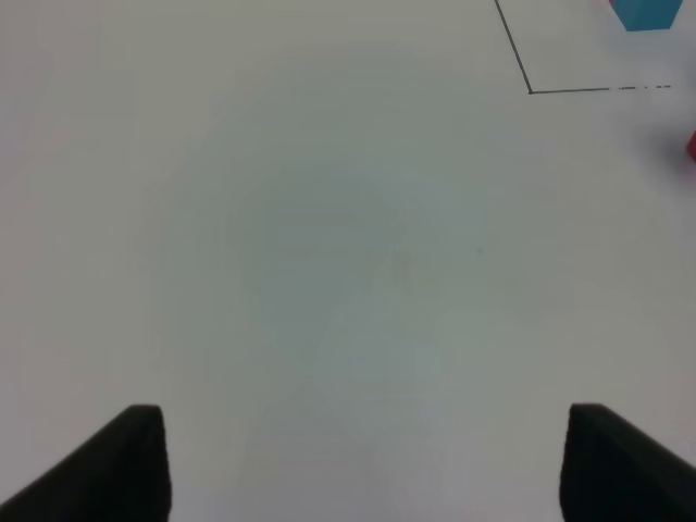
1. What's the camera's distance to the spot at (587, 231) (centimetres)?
44.8 centimetres.
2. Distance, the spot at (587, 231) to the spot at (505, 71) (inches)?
6.6 inches.
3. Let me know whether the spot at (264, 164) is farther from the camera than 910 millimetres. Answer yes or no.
No.
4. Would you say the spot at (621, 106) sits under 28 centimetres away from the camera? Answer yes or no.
No.
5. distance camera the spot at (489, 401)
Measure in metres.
0.372 metres.
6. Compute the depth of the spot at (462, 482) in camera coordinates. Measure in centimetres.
34.5 centimetres.
